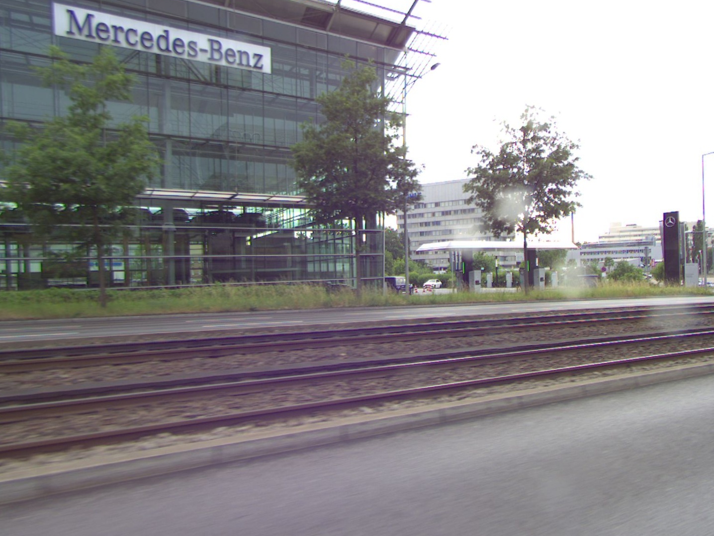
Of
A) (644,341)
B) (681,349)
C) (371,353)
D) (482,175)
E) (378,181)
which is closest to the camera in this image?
(371,353)

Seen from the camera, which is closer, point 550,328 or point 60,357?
point 60,357

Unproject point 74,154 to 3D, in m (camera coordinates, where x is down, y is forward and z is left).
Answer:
(-3.48, 16.11, 9.04)

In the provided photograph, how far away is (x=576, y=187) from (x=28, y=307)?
1156 inches

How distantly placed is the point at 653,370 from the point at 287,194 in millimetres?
30307

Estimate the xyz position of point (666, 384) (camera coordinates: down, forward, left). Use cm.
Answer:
(146, 620, -403)

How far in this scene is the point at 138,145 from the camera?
17.3 meters

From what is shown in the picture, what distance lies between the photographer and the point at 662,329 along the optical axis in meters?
12.5

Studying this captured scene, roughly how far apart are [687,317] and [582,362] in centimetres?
897

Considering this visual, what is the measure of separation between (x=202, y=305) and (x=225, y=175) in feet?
53.2

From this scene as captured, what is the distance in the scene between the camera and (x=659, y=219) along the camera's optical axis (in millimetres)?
57889

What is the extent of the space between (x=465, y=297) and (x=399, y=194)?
6.83m

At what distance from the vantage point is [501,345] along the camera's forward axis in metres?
9.61

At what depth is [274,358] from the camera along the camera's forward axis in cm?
795

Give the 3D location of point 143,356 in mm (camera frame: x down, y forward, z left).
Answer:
(1341, 7855, 3354)

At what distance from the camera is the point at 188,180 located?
3331 centimetres

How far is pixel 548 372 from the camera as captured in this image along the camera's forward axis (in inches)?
285

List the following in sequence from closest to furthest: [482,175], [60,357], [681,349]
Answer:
[60,357] → [681,349] → [482,175]

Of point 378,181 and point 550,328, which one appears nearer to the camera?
point 550,328

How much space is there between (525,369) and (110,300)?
18013 mm

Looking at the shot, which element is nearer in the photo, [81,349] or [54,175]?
[81,349]

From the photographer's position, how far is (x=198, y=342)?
9739mm

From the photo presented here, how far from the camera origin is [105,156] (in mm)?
19058
